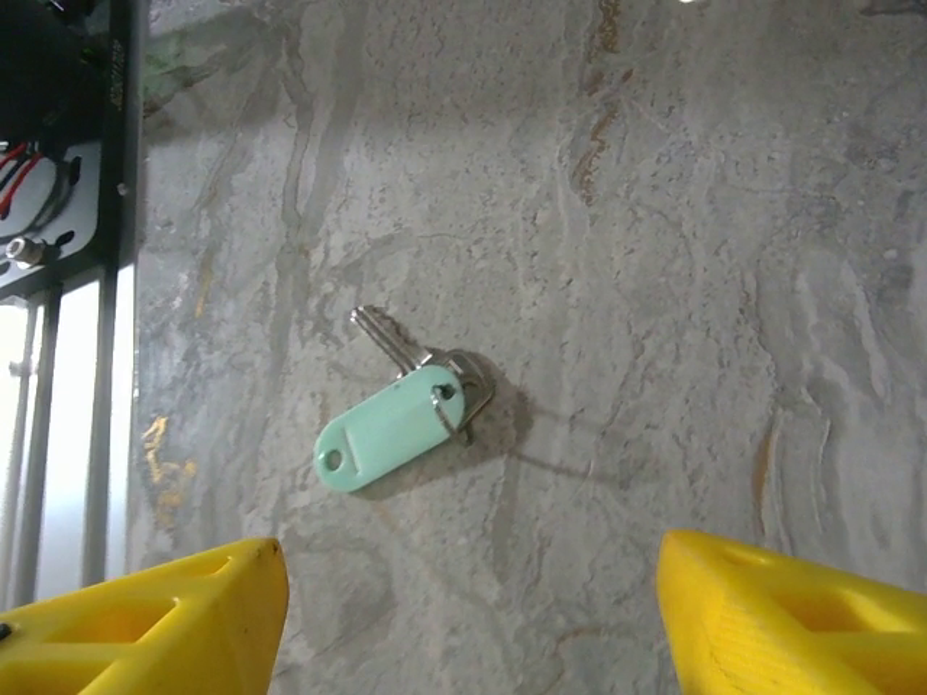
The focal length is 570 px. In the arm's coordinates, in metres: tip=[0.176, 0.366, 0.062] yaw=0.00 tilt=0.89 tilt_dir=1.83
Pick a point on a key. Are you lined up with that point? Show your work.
Key: pixel (371, 319)
Spot straight below the gripper: (531, 570)
Gap right in the picture ≈ -0.045 m
Gap up in the picture ≈ 0.073 m
Picture right, in the arm's axes = (cos(yaw), sin(yaw)) = (cos(0.00), sin(0.00)) = (1.000, 0.000)
Picture up, in the arm's axes = (-sin(yaw), cos(yaw)) = (0.000, 1.000)
Move = gap right × picture right + gap up × picture up = -0.045 × (1.000, 0.000) + 0.073 × (0.000, 1.000) = (-0.045, 0.073) m
New position = tip + move = (0.176, 0.366) + (-0.045, 0.073) = (0.131, 0.439) m
Length of the move = √((-0.045)² + 0.073²) = 0.086 m
Lined up (within 0.02 m)? 0.086 ≥ 0.02, so no
